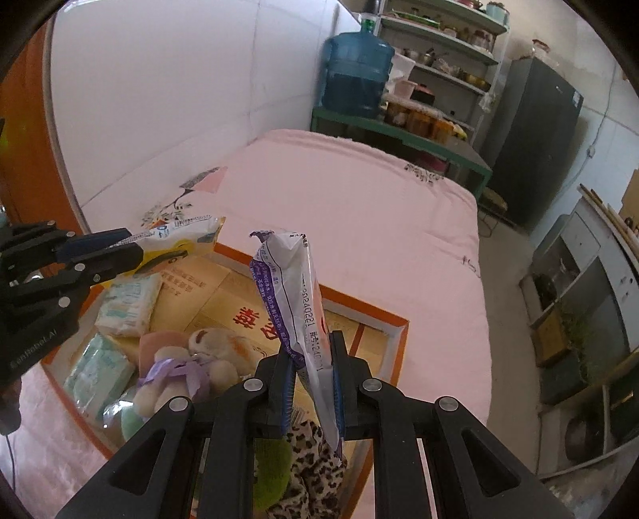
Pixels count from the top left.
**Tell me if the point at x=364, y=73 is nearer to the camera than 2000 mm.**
Yes

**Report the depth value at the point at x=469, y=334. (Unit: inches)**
9.9

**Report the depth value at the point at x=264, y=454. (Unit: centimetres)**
9.6

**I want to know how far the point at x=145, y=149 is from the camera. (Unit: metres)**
0.280

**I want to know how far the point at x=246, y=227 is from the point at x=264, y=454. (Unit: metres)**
0.270

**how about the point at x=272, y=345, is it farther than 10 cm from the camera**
Yes

